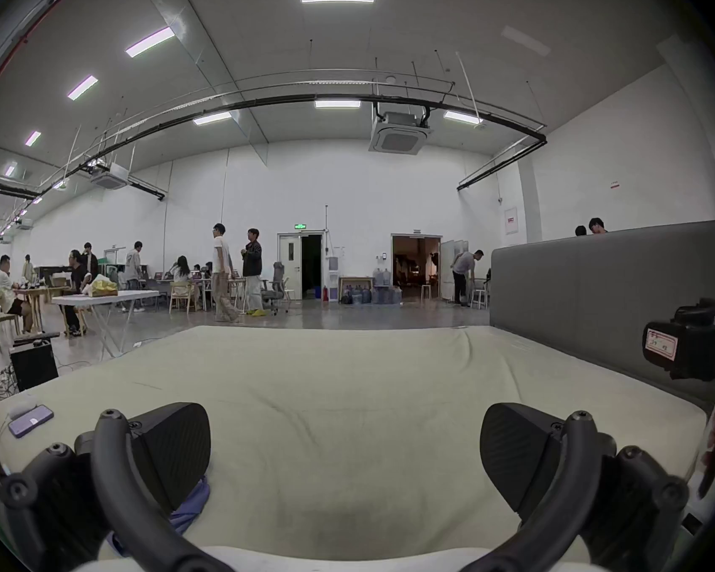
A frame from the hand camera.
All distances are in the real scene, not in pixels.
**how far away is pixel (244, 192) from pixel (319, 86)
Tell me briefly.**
Approximately 13.4 ft.

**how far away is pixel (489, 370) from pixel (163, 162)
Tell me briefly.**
Approximately 35.6 ft.

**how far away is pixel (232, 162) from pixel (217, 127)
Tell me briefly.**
Approximately 4.8 ft.

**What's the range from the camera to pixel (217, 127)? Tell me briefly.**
It's 17.4 ft away.

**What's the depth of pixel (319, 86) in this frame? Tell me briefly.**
The depth is 13.8 ft.

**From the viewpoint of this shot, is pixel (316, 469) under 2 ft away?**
Yes

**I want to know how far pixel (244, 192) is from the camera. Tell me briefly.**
Roughly 22.2 ft.

